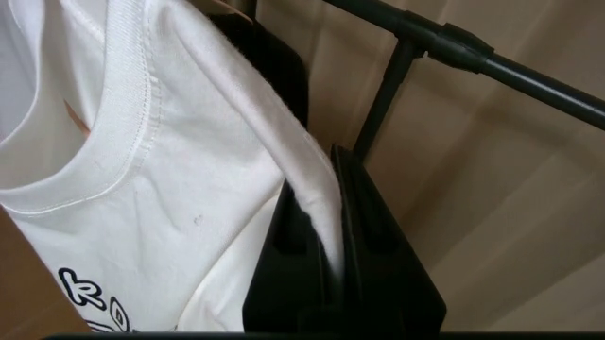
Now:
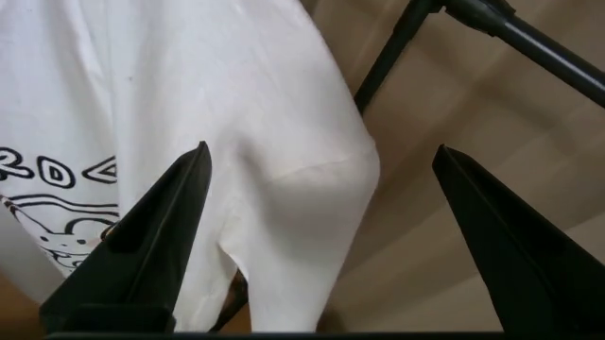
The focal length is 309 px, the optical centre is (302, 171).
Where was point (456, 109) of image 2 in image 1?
[464, 135]
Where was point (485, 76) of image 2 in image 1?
[487, 101]
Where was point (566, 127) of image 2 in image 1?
[581, 142]
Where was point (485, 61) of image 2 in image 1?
[485, 88]
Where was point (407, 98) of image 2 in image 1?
[415, 130]
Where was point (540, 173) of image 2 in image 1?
[564, 191]
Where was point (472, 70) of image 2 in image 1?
[473, 97]
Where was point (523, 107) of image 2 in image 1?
[531, 127]
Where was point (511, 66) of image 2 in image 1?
[512, 89]
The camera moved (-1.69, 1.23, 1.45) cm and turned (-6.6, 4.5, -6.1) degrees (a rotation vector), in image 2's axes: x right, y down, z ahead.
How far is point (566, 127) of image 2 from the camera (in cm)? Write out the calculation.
Match in image 1: (581, 142)
Lens distortion: small
With the camera's turn undone = (581, 142) rotated by (6.6, -4.5, 6.1) degrees = (546, 136)
Parallax in x = 546 - 566 = -20 px
Pixels from centre = 546 - 302 = 244 px
Depth = (focal length × move right - pixels from centre × move ahead) / parallax = (309 × (-1.69) - 244 × 1.45) / (-20) = (-522.21 - 353.8) / (-20) = -876.01 / (-20) = 43.8 cm
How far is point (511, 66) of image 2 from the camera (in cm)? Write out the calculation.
Match in image 1: (512, 89)
Lens distortion: small
With the camera's turn undone = (512, 89) rotated by (6.6, -4.5, 6.1) degrees = (493, 76)
Parallax in x = 493 - 511 = -18 px
Pixels from centre = 493 - 302 = 191 px
Depth = (focal length × move right - pixels from centre × move ahead) / parallax = (309 × (-1.69) - 191 × 1.45) / (-18) = (-522.21 - 276.95) / (-18) = -799.16 / (-18) = 44.4 cm
